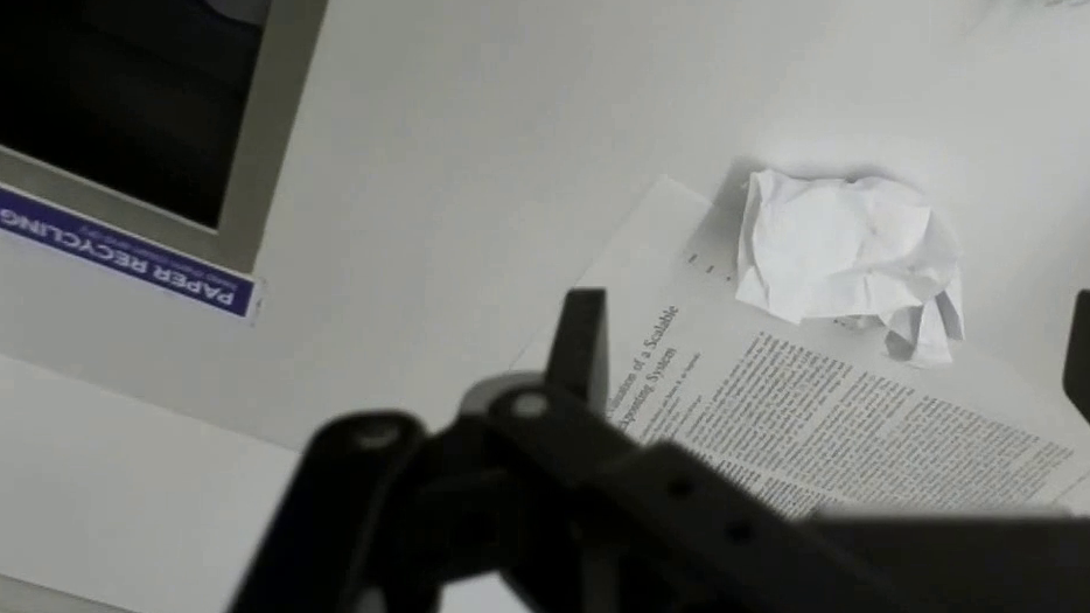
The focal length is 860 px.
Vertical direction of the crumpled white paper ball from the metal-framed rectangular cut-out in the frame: down
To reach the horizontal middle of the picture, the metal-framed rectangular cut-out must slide right.
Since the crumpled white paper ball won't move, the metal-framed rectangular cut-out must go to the right in the image to meet it.
